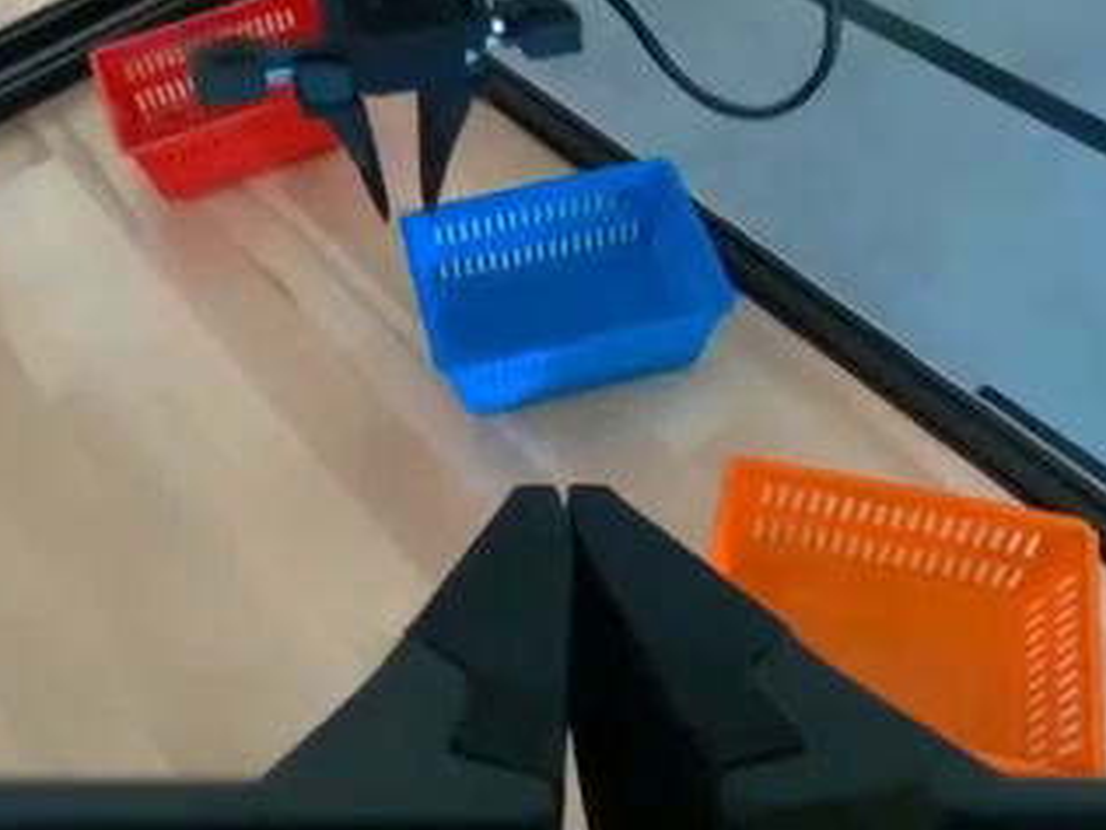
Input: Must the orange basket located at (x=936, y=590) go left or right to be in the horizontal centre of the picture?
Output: Left.
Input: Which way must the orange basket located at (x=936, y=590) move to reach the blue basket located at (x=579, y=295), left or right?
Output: Left.
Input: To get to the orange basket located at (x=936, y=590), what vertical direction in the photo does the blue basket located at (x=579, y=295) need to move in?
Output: Down.
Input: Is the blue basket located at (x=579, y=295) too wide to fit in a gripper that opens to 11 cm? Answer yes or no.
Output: Yes.
